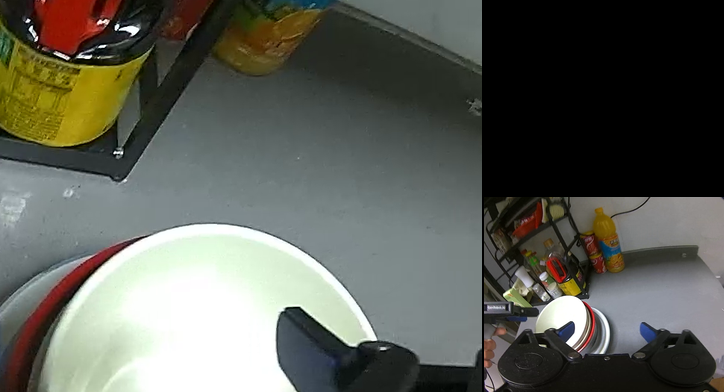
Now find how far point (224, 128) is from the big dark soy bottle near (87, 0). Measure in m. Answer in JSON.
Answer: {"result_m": 0.211}
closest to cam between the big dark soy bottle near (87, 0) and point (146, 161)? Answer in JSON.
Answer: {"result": "big dark soy bottle near (87, 0)"}
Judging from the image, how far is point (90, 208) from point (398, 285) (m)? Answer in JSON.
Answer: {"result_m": 0.263}
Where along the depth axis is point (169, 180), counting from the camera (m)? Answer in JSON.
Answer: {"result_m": 0.381}
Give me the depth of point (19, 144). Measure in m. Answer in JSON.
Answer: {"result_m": 0.307}
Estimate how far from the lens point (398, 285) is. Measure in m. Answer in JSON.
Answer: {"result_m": 0.453}
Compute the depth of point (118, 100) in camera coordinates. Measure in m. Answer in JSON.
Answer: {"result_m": 0.308}
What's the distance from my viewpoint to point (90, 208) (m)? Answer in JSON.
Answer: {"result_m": 0.339}
